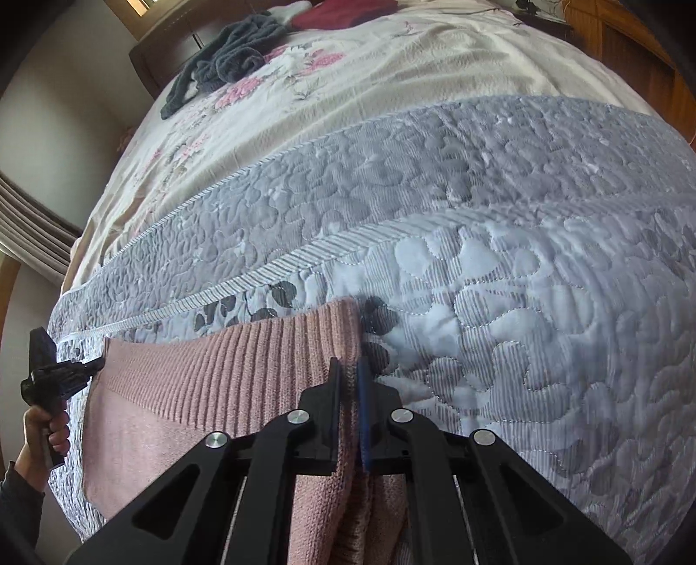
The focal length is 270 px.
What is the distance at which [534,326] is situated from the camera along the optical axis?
0.094 metres

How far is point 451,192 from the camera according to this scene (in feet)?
0.493

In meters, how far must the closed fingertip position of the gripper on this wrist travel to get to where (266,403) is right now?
0.049

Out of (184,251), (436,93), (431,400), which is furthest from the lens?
(184,251)

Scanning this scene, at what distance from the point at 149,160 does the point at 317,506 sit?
0.826 meters

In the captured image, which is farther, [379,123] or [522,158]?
[379,123]

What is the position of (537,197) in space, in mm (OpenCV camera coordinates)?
(117, -61, 127)

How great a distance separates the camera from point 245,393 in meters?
0.135

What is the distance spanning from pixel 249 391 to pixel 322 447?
0.272 ft

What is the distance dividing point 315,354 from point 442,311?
65 mm

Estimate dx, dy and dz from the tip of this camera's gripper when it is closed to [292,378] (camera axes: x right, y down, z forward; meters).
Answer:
(-0.029, 0.005, 0.000)

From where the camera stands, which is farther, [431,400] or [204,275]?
[204,275]

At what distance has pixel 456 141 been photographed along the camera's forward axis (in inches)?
6.68

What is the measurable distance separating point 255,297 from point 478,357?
0.156 m

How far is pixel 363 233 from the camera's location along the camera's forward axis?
16.1 centimetres

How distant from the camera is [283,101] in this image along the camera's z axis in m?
0.347

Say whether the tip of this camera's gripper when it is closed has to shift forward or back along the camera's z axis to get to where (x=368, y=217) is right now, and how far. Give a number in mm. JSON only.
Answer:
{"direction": "forward", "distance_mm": 36}

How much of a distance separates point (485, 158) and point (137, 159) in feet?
3.329

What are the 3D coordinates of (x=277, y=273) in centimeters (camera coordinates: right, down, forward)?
(-5.1, -1.6, 18.8)

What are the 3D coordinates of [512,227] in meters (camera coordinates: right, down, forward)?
(0.086, -0.036, 0.117)

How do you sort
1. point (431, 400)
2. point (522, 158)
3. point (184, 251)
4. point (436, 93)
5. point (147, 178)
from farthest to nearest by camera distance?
1. point (147, 178)
2. point (184, 251)
3. point (436, 93)
4. point (522, 158)
5. point (431, 400)

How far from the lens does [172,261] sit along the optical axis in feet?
0.981

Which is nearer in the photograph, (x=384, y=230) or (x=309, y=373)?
(x=309, y=373)

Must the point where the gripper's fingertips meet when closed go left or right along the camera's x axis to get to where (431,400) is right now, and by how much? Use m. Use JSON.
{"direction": "right", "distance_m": 0.039}

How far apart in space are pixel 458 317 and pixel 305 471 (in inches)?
3.59

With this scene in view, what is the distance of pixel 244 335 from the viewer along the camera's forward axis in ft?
0.514

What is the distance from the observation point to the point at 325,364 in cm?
12.5
